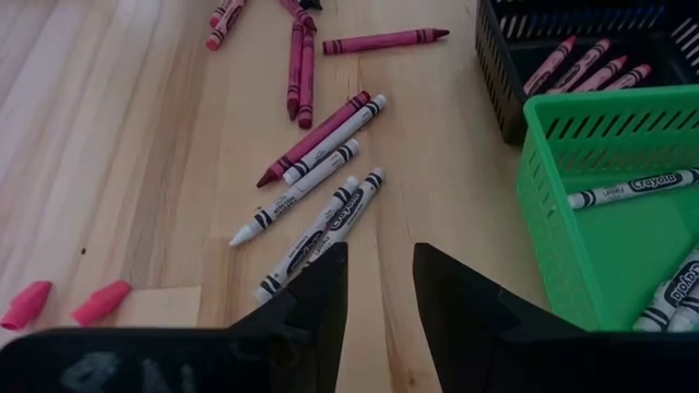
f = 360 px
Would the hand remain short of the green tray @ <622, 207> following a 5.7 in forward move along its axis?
No
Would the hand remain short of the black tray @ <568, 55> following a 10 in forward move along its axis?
No
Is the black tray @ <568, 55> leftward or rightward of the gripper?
Right
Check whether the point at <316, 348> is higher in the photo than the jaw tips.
No
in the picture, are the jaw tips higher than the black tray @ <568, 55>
No
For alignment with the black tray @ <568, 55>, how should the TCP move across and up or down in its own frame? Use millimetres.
Right 137 mm and up 66 mm
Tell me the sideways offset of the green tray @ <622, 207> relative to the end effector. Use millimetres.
Right 135 mm
